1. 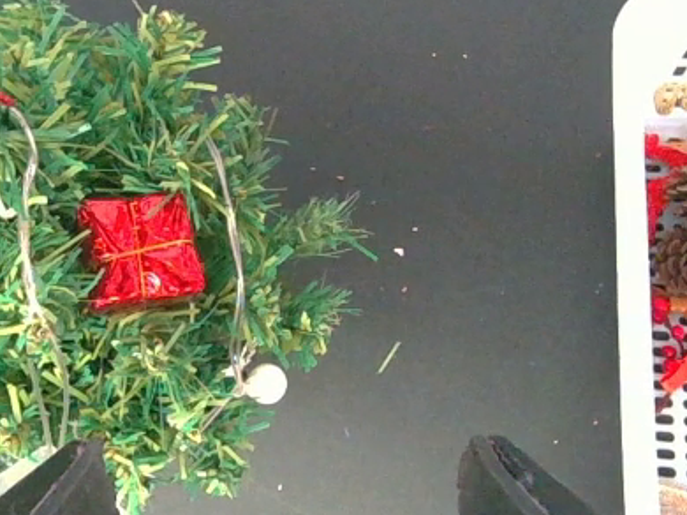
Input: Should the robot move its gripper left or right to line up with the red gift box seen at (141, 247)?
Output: left
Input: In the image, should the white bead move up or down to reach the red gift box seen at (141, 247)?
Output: up
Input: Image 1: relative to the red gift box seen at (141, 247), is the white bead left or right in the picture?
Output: right
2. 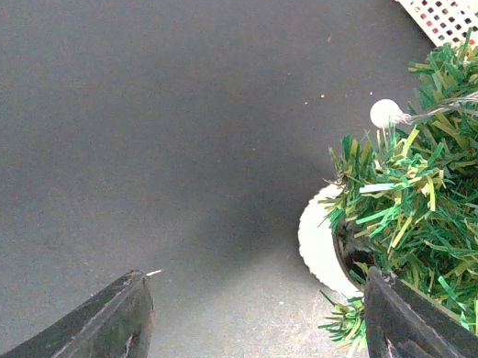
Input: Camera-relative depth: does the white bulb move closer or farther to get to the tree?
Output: closer
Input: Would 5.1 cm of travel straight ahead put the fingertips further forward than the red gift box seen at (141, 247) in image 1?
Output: no
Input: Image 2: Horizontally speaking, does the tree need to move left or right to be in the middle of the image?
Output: left
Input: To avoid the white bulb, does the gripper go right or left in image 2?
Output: left
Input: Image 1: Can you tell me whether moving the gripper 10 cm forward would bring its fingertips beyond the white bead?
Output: no
